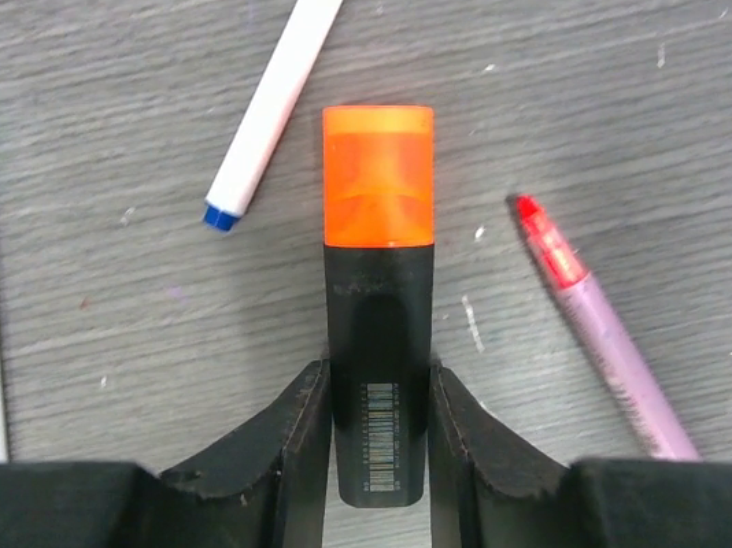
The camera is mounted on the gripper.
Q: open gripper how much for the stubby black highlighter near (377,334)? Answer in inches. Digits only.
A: 1.0
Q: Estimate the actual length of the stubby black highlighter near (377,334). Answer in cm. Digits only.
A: 9.9
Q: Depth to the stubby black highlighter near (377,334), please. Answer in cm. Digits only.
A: 12.8
